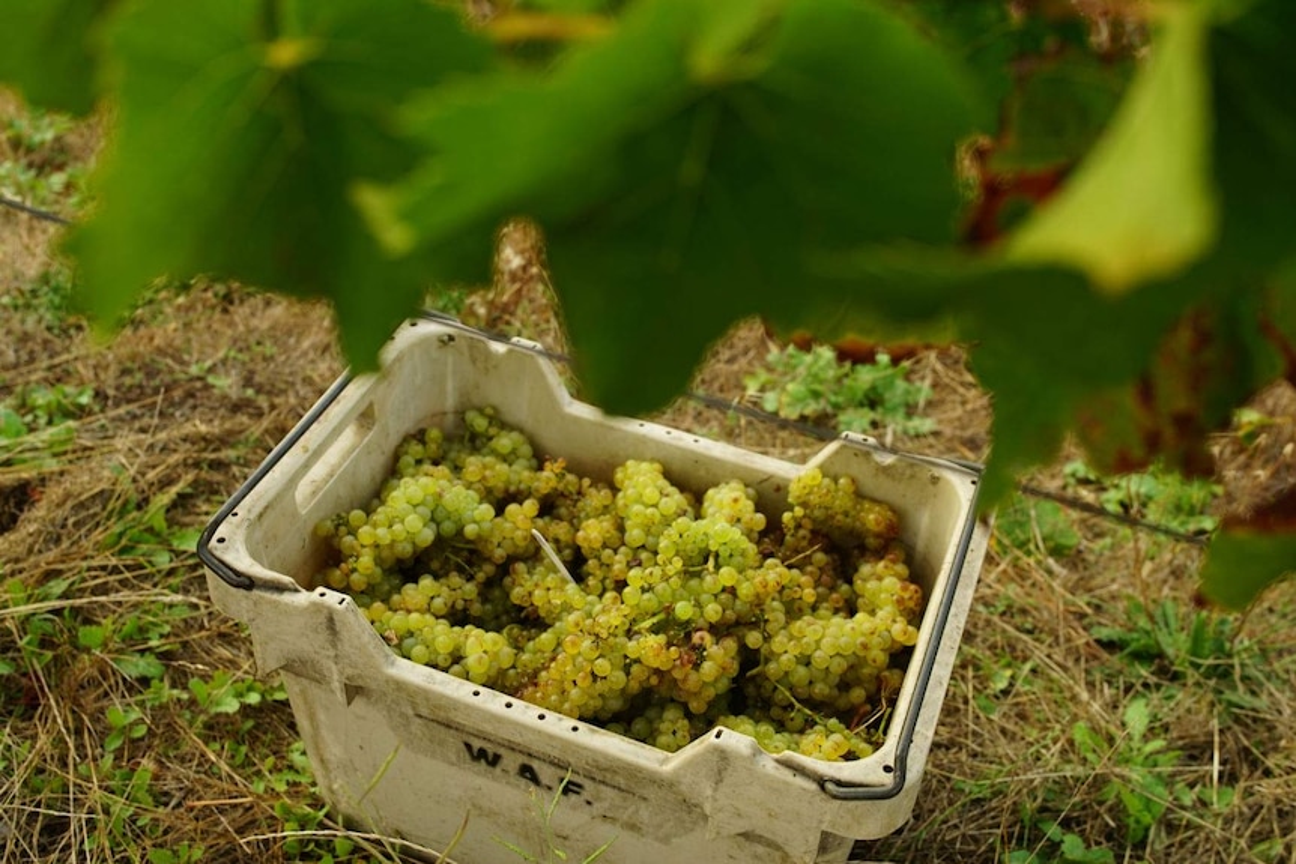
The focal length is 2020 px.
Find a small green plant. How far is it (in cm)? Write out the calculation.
Position in the image: (841, 391)
Edge pixels: (747, 376), (934, 421)
Size in the image = sqrt((934 - 747)**2 + (421 - 376)**2) = 192 px
Real size ~ 22.0 cm
Depth = focal length * real size / size in the image = 2020 * 22.0 / 192 = 231.5 cm
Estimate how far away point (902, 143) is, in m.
0.920
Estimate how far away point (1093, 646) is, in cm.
207.2
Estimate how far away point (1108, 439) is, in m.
0.994
